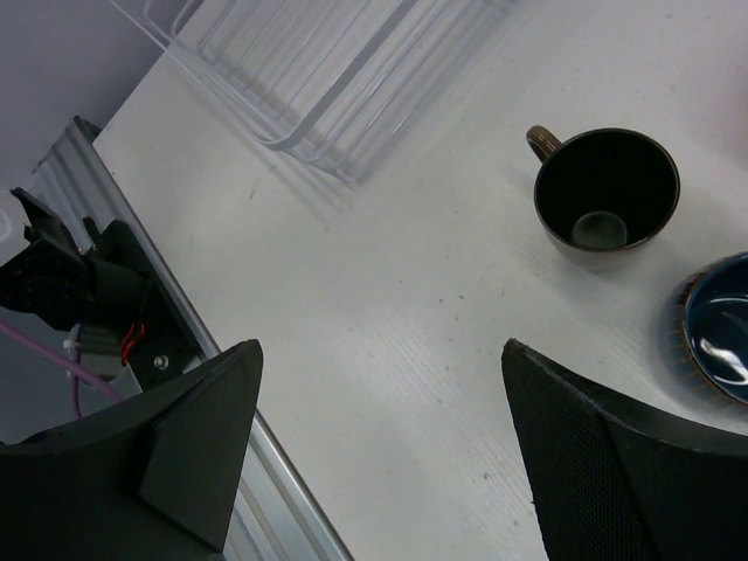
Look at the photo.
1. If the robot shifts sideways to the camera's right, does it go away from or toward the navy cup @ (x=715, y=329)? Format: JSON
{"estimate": "toward"}
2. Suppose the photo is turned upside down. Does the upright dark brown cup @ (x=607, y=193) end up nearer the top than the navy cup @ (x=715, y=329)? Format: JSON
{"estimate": "no"}
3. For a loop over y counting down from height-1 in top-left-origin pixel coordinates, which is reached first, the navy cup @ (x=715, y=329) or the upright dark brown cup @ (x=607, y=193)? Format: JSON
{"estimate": "the navy cup"}
